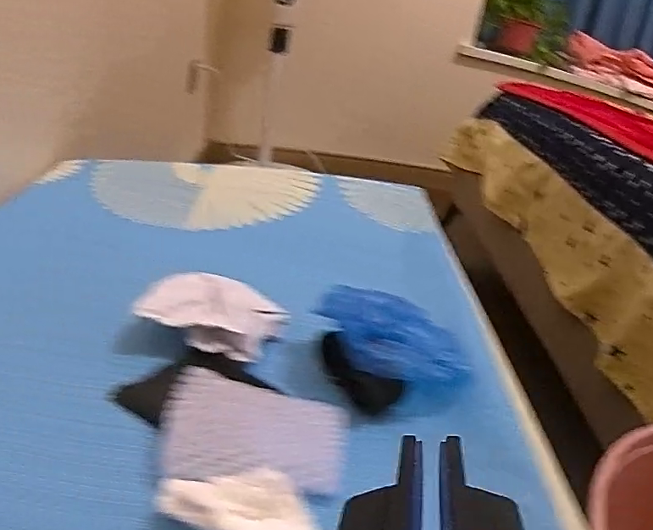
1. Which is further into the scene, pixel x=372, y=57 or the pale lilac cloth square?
Pixel x=372, y=57.
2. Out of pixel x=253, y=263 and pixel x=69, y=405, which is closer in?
Pixel x=69, y=405.
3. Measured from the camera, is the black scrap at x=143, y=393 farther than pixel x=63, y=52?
No.
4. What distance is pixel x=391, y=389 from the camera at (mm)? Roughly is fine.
Around 282 millimetres.
